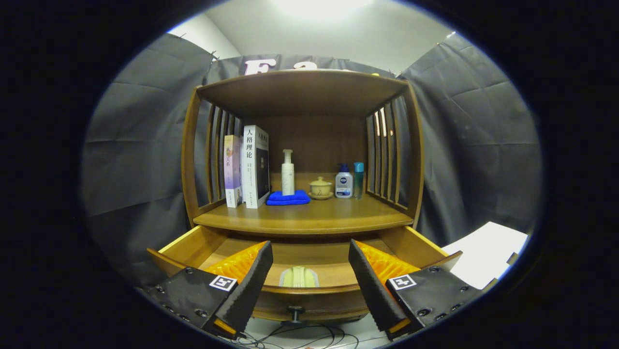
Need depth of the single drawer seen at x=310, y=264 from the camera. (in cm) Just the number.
31.8
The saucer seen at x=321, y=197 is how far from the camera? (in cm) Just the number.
52.3
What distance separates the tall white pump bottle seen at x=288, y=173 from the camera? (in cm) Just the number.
52.7
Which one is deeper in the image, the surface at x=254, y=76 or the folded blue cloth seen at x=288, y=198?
folded blue cloth seen at x=288, y=198
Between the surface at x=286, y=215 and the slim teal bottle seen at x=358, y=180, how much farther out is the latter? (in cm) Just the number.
15.1
